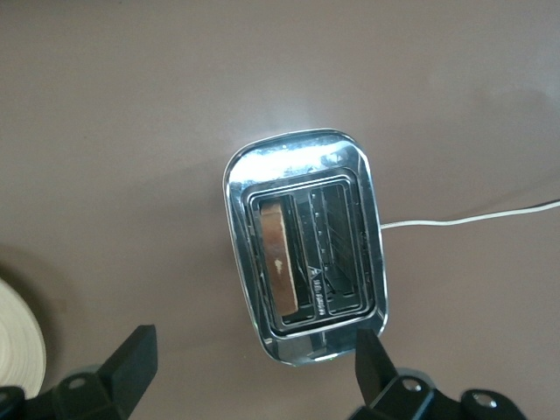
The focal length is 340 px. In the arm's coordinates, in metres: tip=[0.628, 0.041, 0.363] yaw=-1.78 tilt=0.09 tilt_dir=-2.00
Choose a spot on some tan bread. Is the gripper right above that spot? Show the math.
Tan bread: pixel (275, 241)
Spot straight below the gripper: (254, 246)
Gap right in the picture ≈ 0.019 m
Gap up in the picture ≈ 0.013 m
Picture right, in the arm's axes = (cos(yaw), sin(yaw)) = (cos(-1.78), sin(-1.78)) = (-0.208, -0.978)
Picture up, in the arm's axes = (-sin(yaw), cos(yaw)) = (0.978, -0.208)
Move = gap right * picture right + gap up * picture up = 0.019 * (-0.208, -0.978) + 0.013 * (0.978, -0.208) = (0.009, -0.021) m
Target = tip + move = (0.628, 0.041) + (0.009, -0.021) = (0.637, 0.020) m
Length of the move = sqrt(0.009^2 + (-0.021)^2) = 0.023 m
Lined up (within 0.02 m)? 0.023 >= 0.02, so no
